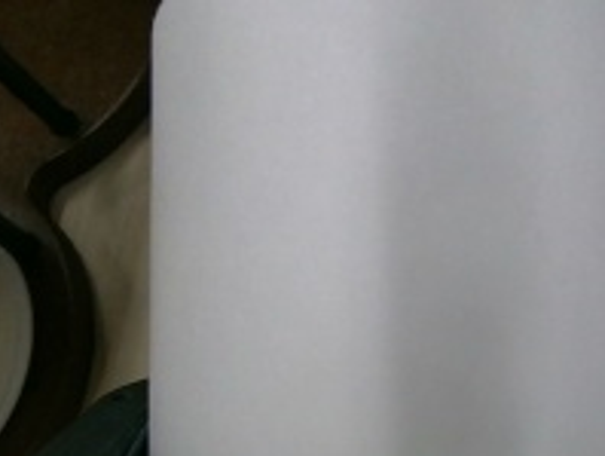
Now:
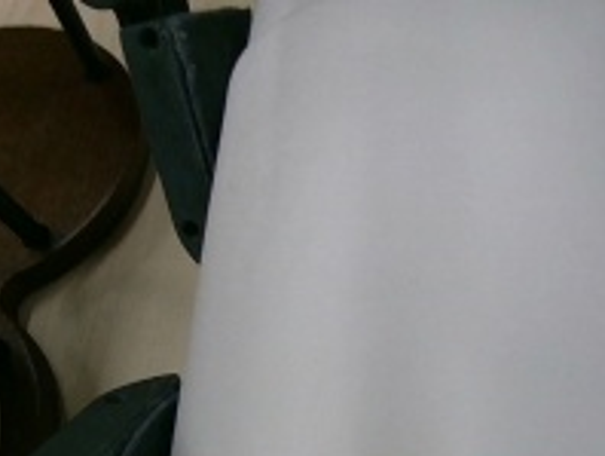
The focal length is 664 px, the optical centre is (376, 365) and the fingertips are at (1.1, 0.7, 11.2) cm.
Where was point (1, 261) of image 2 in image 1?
[29, 150]
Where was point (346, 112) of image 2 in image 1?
out of view
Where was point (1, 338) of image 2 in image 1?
[32, 233]
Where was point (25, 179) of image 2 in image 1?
[49, 58]
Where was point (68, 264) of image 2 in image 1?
[100, 154]
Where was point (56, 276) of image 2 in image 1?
[88, 167]
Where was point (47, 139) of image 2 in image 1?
[71, 14]
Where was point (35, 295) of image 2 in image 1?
[66, 187]
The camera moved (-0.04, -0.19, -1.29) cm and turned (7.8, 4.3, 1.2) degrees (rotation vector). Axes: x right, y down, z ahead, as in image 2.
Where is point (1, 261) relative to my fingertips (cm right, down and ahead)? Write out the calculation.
Same point in image 1: (29, 150)
Lens distortion: small
Without the rotation = (29, 150) rotated by (-7.8, -4.3, -1.2) degrees = (-28, 247)
Disparity in x = -28 − 1 = -29 px
Pixels from centre = -28 − 376 = -404 px
Depth = (focal length × move right − pixels from centre × move ahead) ÷ disparity = (664 × (-0.04) − (-404) × (-1.29)) ÷ (-29) = (-26.56 − 521.16) ÷ (-29) = -547.72 ÷ (-29) = 18.9 cm
Right of the camera = (x − centre x) × depth ÷ focal length = (1 − 376) × 18.9 ÷ 664 = -10.7 cm
Down from the camera = (y − centre y) × depth ÷ focal length = (261 − 365) × 18.9 ÷ 664 = -3.0 cm
Offset = (right, down, depth) − fingertips = (-10.7, -3.0, 18.9) − (1.1, 0.7, 11.2) = (-11.8, -3.7, 7.7) cm
Would closing now pinch that exact spot? no
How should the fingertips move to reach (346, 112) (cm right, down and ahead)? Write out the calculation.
Same point in image 1: out of view, so can't triangulate
Depth by eye ≈ 6.4 cm
Right of the camera = (x − centre x) × depth ÷ focal length = (346 − 376) × 6.4 ÷ 664 = -0.3 cm
Down from the camera = (y − centre y) × depth ÷ focal length = (112 − 365) × 6.4 ÷ 664 = -2.4 cm
Offset = (right, down, depth) − fingertips = (-0.3, -2.4, 6.4) − (1.1, 0.7, 11.2) = (-1.4, -3.1, -4.8) cm
Would closing now pinch that exact spot? no
